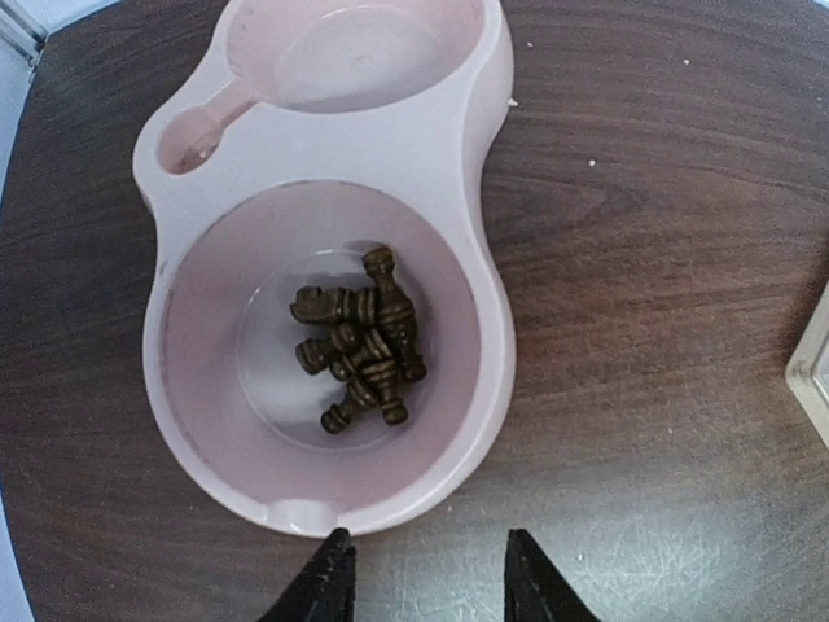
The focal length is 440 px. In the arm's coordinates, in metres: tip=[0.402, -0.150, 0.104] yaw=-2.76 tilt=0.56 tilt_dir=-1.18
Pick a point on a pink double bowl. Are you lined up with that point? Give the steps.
Pink double bowl: pixel (332, 126)
Going straight down, the gripper lands at: (431, 500)
Gap right in the image: about -0.039 m
Gap up in the image: about 0.137 m
Image right, in the arm's axes = (cos(yaw), sin(yaw)) = (cos(-2.76), sin(-2.76)) = (-0.928, -0.372)
Image up, in the arm's axes = (-sin(yaw), cos(yaw)) = (0.372, -0.928)
Move = gap right * image right + gap up * image up = -0.039 * (-0.928, -0.372) + 0.137 * (0.372, -0.928) = (0.087, -0.113) m
New position = tip + move = (0.402, -0.150) + (0.087, -0.113) = (0.489, -0.263) m
Length of the move = sqrt(0.087^2 + (-0.113)^2) = 0.143 m
Lined up (within 0.02 m)? 0.143 >= 0.02, so no
